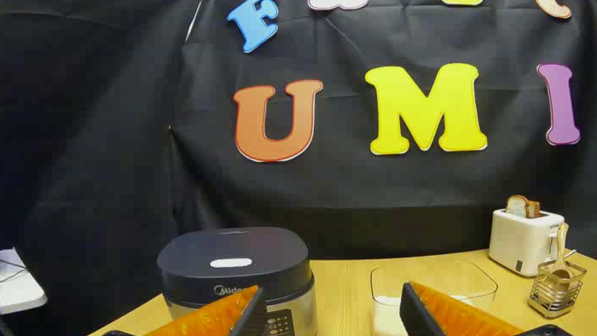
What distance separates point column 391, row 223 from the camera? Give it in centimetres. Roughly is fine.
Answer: 69 cm
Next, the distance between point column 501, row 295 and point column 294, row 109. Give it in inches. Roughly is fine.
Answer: 30 in
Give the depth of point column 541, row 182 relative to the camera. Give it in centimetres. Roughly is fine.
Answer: 52 cm
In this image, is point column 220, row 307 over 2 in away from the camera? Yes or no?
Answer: yes
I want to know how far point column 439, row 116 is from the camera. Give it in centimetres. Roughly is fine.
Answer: 63 cm
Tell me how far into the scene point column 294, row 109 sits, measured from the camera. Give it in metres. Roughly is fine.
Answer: 0.80 m
